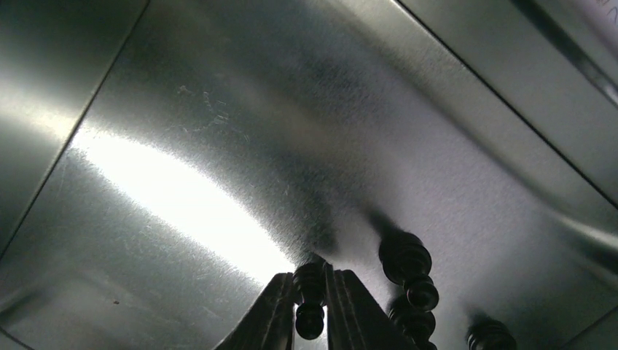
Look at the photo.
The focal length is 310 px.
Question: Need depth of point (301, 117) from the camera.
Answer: About 95 mm

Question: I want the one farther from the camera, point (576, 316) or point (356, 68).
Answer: Point (576, 316)

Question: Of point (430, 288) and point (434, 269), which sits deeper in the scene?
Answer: Point (434, 269)

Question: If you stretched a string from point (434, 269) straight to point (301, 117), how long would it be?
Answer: About 69 mm

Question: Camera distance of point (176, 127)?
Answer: About 97 mm

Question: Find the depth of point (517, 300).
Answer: About 110 mm

